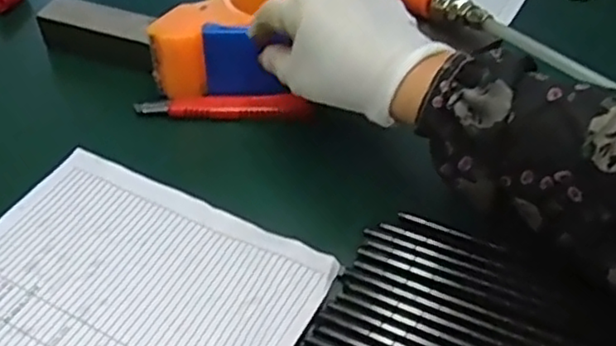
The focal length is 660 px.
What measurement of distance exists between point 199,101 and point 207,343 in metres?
0.19

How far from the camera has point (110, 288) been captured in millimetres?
382

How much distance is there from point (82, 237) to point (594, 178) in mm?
293

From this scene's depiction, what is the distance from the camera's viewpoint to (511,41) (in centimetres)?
45.8

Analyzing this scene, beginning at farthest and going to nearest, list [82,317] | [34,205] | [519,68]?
[34,205], [82,317], [519,68]

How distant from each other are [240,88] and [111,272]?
0.531 feet

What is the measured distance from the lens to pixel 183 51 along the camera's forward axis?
1.511ft

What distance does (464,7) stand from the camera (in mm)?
479

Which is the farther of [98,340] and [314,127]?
[314,127]

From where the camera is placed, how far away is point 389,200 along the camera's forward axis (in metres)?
0.45

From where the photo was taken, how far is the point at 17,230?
0.41m

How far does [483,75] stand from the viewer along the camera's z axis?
33.1cm

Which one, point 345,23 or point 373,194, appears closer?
point 345,23

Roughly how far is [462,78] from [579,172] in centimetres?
7.4

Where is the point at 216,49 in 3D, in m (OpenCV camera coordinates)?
(-0.064, -0.087, 0.459)

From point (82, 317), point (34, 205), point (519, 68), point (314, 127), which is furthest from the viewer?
point (314, 127)

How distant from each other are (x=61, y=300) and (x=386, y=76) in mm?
224

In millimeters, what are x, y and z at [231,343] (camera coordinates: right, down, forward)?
(-41, 92, 354)

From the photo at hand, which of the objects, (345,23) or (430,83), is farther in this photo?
(345,23)

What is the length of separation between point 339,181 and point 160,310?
0.519ft

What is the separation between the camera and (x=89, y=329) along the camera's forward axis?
0.36 m

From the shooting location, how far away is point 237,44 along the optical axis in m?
0.45

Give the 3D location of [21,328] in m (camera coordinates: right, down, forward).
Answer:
(-0.158, 0.086, 0.363)
